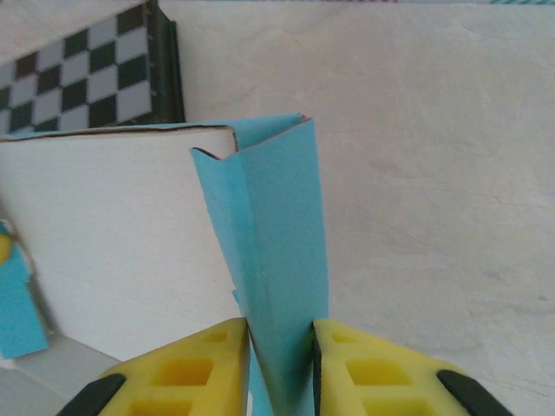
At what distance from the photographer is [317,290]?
0.290 ft

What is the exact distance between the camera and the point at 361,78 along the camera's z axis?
0.339 meters

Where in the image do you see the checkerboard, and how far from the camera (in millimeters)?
(87, 74), 400 millimeters

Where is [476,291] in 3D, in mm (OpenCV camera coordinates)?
(155, 63, 258)

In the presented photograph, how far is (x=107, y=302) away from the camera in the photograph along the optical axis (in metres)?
0.186

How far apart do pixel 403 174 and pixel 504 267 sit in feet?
0.346

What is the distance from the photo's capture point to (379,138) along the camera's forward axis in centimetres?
31.6

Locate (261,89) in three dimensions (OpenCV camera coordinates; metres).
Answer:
(-0.013, -0.130, 0.371)

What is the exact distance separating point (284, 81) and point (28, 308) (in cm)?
30.0

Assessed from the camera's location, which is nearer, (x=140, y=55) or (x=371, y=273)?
(x=371, y=273)

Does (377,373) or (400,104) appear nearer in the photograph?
(377,373)

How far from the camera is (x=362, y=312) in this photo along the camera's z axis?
0.277 metres

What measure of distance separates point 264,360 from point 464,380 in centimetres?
4.4

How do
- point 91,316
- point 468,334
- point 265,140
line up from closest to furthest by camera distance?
point 265,140, point 91,316, point 468,334

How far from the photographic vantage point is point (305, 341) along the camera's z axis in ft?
0.292

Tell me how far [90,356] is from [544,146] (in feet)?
1.203

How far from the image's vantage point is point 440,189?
0.941ft

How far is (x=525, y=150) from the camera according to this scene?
27.6cm
